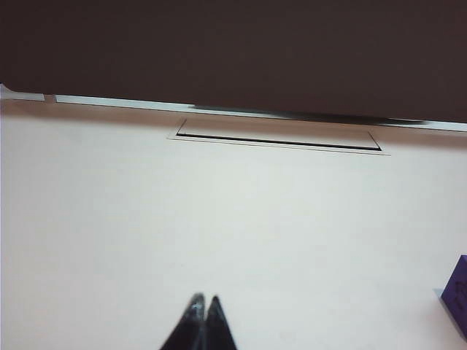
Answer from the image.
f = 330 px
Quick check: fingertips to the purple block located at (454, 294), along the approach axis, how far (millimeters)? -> 137
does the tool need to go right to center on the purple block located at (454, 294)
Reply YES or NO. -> YES.
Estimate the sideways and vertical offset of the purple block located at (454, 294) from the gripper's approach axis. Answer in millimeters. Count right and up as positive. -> [193, -149]
